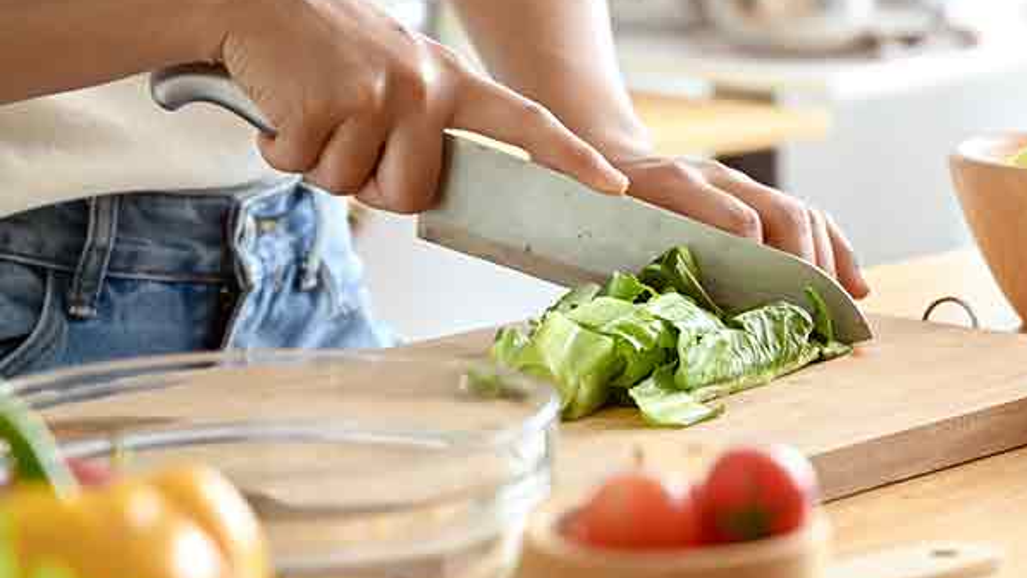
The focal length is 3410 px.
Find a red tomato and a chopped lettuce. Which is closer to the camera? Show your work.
Red tomato: at (756, 494), depth ≈ 102.6 cm
Chopped lettuce: at (664, 343), depth ≈ 143.4 cm
Depths: 102.6 < 143.4
Answer: red tomato
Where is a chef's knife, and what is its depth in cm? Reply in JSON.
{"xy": [559, 221], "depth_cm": 150.6}
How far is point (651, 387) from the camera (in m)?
1.418
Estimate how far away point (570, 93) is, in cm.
164.5
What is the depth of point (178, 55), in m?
1.430
